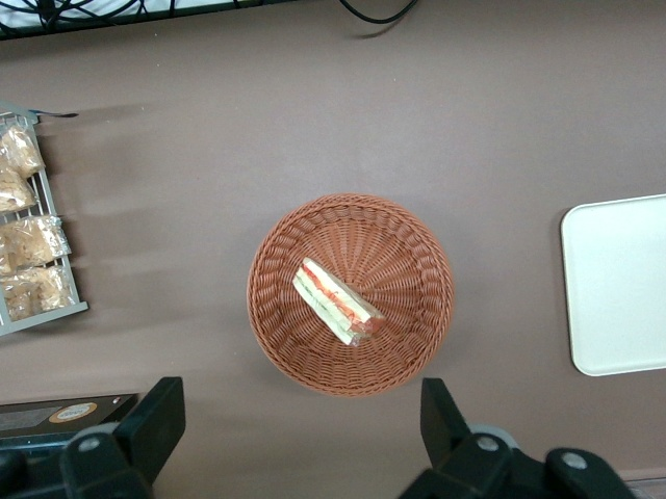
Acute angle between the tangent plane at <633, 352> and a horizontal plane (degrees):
0
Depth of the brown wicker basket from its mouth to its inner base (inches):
1.7
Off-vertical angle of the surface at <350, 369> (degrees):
47
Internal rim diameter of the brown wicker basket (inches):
10.8
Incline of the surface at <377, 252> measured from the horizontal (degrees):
0
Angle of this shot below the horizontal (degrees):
86
